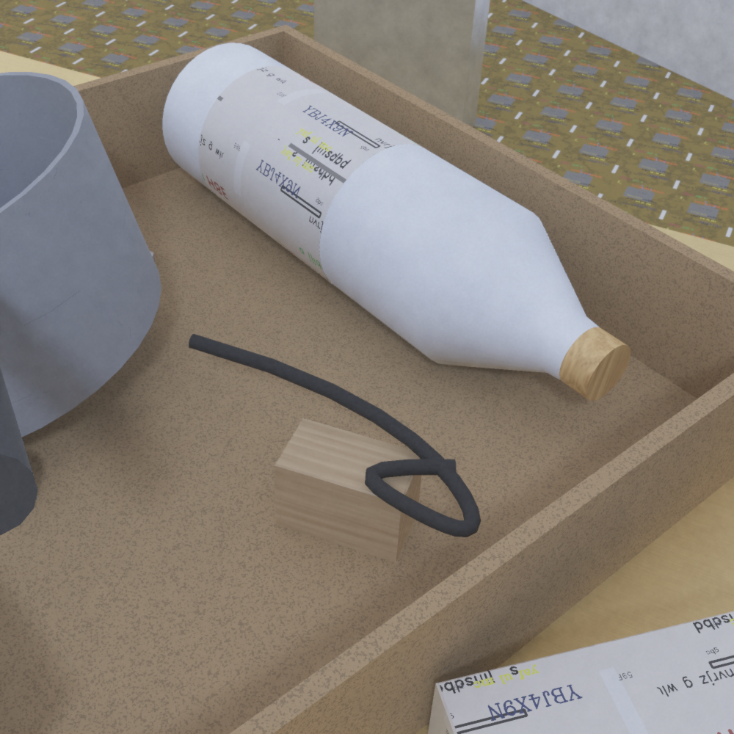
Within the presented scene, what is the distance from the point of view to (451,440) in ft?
1.513

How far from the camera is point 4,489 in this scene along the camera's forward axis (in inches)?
8.70

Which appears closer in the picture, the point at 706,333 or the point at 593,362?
the point at 593,362

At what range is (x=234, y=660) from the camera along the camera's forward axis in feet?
1.213

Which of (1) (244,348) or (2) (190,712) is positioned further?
(1) (244,348)

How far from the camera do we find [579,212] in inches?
19.64

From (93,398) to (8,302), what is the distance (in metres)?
0.104

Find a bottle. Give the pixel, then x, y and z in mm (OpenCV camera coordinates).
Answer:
[385, 221], at (9, -71, 466)

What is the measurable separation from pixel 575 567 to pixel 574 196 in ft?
0.687

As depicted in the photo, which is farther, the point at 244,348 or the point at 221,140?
the point at 221,140

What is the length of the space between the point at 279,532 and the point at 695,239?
1.123 feet

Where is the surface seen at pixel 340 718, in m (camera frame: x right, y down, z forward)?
(-0.008, 0.109, 0.299)

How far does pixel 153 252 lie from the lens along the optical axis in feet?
1.865

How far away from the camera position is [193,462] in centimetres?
44.5

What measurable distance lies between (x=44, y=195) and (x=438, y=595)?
0.216m

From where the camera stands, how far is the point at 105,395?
47.6 cm

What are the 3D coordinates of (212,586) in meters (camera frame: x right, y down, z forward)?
(-0.063, 0.090, 0.395)

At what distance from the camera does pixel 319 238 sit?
1.628 feet
